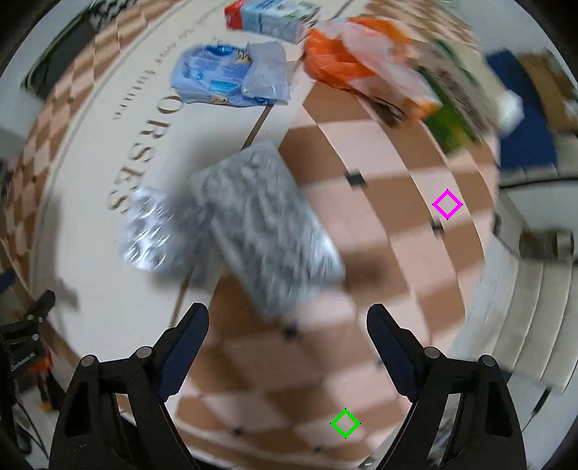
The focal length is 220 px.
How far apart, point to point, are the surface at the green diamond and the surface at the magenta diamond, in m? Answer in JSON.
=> {"value_m": 0.197}
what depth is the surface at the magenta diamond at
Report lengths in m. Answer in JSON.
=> {"value_m": 0.142}
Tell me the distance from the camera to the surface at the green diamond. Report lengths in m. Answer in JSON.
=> {"value_m": 0.134}
